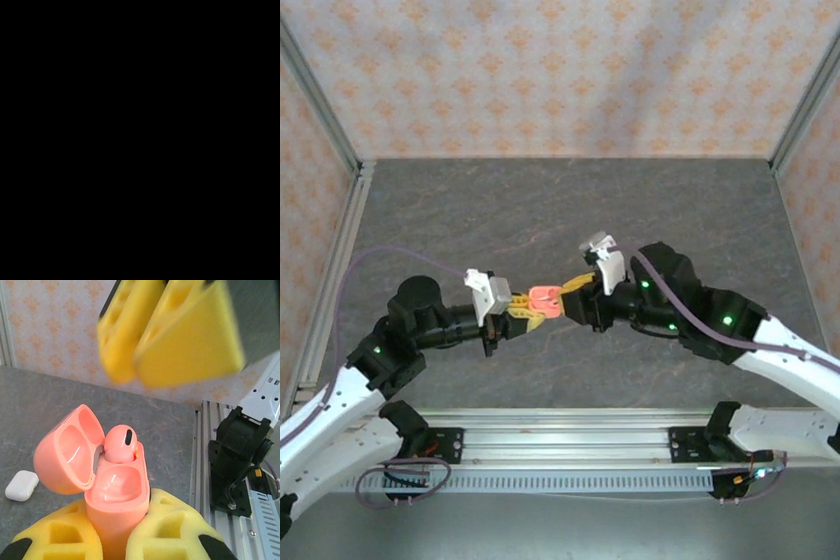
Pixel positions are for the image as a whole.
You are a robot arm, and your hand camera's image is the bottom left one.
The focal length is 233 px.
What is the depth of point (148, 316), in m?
0.11
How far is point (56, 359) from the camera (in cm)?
83.1
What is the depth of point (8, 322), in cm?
80.5
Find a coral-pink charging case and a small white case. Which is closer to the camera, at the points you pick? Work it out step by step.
Coral-pink charging case: at (117, 501), depth ~ 7.7 cm
Small white case: at (22, 485), depth ~ 40.3 cm
Compare the depths: 7.7 < 40.3
Closer: coral-pink charging case
